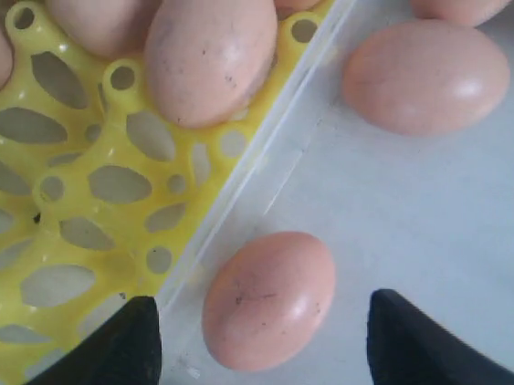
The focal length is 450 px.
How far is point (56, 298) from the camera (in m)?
0.18
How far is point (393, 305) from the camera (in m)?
0.10
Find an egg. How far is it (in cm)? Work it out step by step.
Position in the image: (269, 299)
Endpoints: (223, 365), (312, 236)
Span in the image = sqrt((312 - 223)^2 + (365 - 236)^2) = 157 px
Actual span: about 5.6 cm
Depth = focal length * actual span / span in the image = 450 * 5.6 / 157 = 16.1 cm
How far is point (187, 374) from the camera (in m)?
0.20
